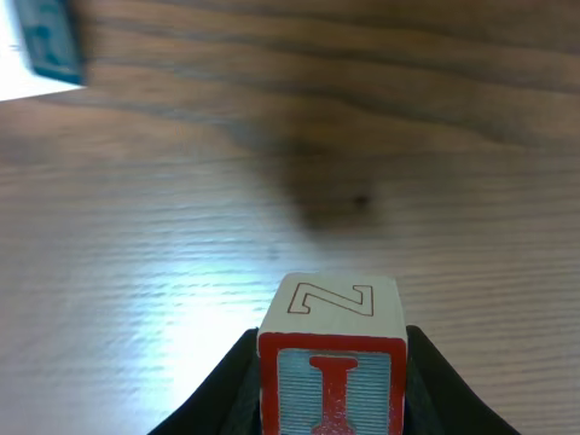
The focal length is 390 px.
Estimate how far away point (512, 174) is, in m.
0.148
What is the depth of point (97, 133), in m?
0.134
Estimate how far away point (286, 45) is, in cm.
13.4
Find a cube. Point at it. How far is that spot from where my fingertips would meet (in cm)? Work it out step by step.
Where the fingertips would meet: pixel (324, 359), depth ≈ 9.5 cm
Cube: pixel (332, 331), depth ≈ 7.8 cm
Forward = object depth - fingertip depth = 7.8 - 9.5 = -1.7 cm
Right of the fingertips ≈ 0.2 cm
Down from the fingertips ≈ -1.2 cm
Distance = sqrt(forward^2 + right^2 + down^2) = sqrt((-1.7)^2 + 0.2^2 + (-1.2)^2) = 2.1 cm
